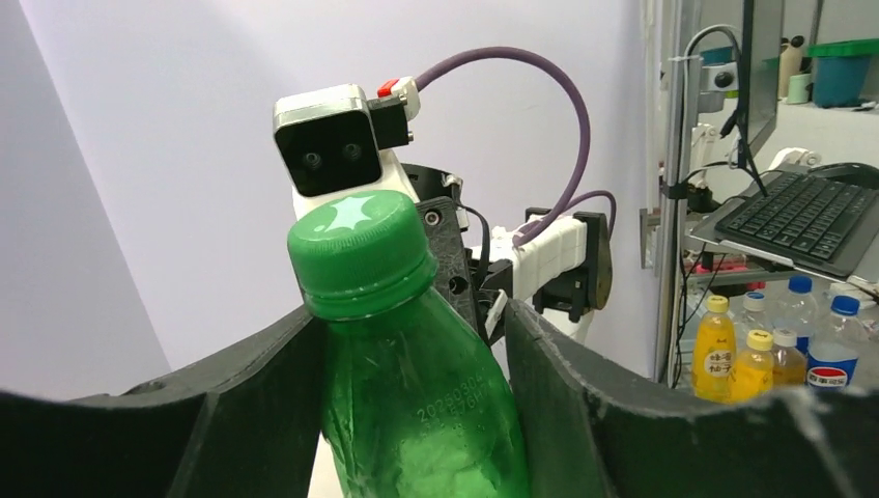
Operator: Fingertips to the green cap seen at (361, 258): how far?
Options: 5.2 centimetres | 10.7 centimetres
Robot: 5.2 centimetres
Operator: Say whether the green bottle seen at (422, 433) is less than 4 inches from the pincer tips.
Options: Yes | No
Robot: Yes
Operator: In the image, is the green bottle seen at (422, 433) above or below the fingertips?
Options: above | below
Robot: below
